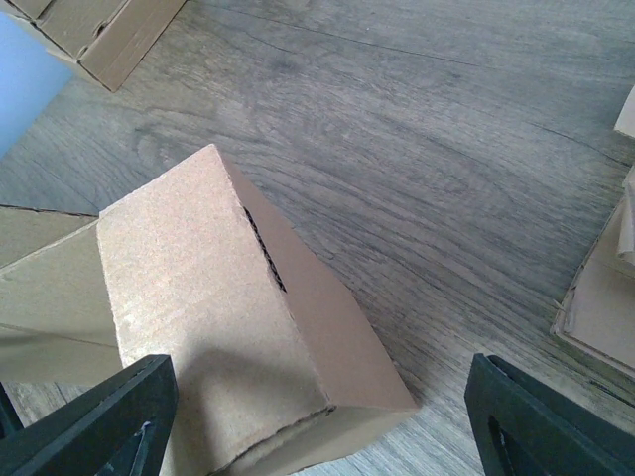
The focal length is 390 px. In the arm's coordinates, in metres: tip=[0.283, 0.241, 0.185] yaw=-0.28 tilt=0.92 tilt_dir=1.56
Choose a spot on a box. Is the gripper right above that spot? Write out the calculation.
Box: pixel (290, 382)
Going straight down, the gripper lands at: (322, 377)
Gap right in the image ≈ -0.004 m
Gap up in the image ≈ -0.002 m
Image right, in the arm's axes = (cos(yaw), sin(yaw)) = (cos(-0.28), sin(-0.28)) = (0.961, -0.276)
Image up, in the arm's axes = (-sin(yaw), cos(yaw)) = (0.276, 0.961)
Move = gap right · image right + gap up · image up = -0.004 · (0.961, -0.276) + (-0.002) · (0.276, 0.961) = (-0.004, -0.001) m
New position = tip + move = (0.283, 0.241) + (-0.004, -0.001) = (0.279, 0.240) m
Length of the move = √((-0.004)² + (-0.001)²) = 0.004 m
Lined up (within 0.02 m)? 0.004 < 0.02, so yes
